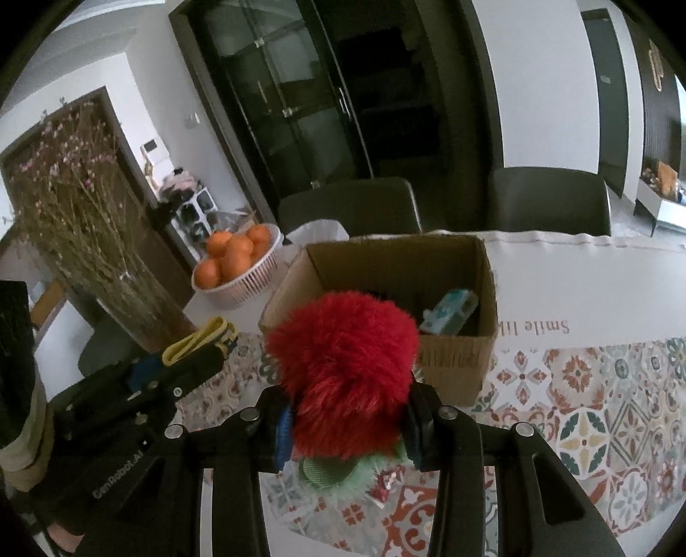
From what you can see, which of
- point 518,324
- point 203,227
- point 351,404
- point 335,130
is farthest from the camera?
point 203,227

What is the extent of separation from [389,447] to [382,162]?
1.58 m

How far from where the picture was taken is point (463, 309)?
29.1 cm

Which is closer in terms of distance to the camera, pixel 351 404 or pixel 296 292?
pixel 351 404

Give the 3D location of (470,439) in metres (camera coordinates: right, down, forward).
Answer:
(0.036, 0.042, 0.062)

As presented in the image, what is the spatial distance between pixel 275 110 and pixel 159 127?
3.211 feet

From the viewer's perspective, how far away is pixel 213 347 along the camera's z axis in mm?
138

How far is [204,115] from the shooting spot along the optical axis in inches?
47.59

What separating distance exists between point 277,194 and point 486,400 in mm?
1784

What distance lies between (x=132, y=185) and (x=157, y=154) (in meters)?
0.30

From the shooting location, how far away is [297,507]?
24.7 cm

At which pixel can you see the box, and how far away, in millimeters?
[485,356], 195 millimeters

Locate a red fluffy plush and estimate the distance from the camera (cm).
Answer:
(343, 373), 8.6 cm

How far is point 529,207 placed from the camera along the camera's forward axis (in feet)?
1.59

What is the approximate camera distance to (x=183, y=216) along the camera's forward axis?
5.306 feet

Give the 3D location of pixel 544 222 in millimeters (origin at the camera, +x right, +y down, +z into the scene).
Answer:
(467, -173, 481)

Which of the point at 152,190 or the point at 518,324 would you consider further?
the point at 152,190

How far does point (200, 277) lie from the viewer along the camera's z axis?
20.31 inches

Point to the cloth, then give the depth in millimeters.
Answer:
(197,341), 142 millimeters

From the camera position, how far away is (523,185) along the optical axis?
47.8 centimetres
